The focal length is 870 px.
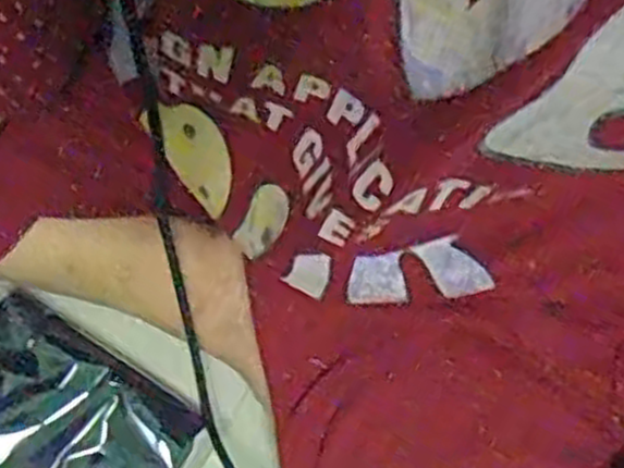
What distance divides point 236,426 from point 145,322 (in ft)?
0.283

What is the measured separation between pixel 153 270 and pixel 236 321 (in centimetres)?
5.7

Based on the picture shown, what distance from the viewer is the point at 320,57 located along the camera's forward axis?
0.299m

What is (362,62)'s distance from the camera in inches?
11.52

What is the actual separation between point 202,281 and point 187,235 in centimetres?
2.8

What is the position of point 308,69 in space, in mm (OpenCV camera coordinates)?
(-3, -57, 307)

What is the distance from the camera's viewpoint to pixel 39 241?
466 mm

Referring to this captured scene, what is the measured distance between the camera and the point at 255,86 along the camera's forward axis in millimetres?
329

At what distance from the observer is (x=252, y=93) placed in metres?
0.334

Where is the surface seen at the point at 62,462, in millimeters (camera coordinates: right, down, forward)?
(-145, 132, 481)

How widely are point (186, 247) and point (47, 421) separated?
0.130 meters

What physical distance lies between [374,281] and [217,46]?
0.472ft

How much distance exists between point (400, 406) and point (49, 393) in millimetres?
202

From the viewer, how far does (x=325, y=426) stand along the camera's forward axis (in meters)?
0.455

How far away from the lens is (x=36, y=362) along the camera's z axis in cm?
49.0

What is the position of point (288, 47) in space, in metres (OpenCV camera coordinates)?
(-0.010, -0.064, 0.301)

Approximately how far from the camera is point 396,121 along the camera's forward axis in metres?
0.298

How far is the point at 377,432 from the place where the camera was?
17.27 inches
